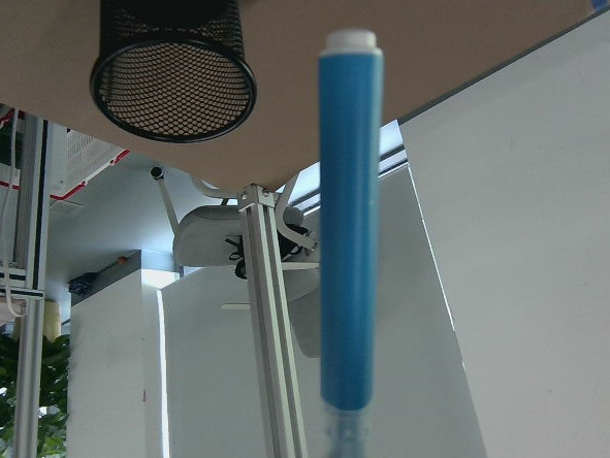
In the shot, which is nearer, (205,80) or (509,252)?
(205,80)

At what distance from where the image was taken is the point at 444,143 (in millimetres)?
1718

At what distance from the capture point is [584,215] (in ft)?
4.536

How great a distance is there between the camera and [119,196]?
7.923 ft

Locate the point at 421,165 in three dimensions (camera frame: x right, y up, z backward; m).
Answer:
(0.430, 0.234, -1.762)

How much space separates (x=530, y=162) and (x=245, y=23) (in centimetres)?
138.6

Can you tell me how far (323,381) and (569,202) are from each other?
152.2cm

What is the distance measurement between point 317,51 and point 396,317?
1.570 meters

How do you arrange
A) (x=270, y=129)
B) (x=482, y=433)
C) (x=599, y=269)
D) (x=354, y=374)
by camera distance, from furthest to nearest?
(x=482, y=433)
(x=599, y=269)
(x=270, y=129)
(x=354, y=374)

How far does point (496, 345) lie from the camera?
1.462 m

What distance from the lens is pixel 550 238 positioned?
142.6 centimetres

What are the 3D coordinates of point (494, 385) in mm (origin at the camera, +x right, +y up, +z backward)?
(576, -475, -1444)

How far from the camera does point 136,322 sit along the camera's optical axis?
286.0cm

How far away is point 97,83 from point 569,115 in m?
1.549

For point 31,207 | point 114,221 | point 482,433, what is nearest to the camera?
point 31,207

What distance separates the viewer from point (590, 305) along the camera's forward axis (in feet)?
4.334

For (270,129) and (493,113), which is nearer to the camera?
(270,129)

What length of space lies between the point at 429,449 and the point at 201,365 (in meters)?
1.302

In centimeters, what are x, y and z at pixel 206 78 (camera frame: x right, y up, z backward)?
(-6.5, 10.0, -31.8)

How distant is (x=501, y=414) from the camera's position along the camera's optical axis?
1.414m

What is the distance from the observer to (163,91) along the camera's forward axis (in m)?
0.315

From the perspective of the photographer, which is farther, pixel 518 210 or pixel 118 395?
pixel 118 395

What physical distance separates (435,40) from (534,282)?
4.017 feet
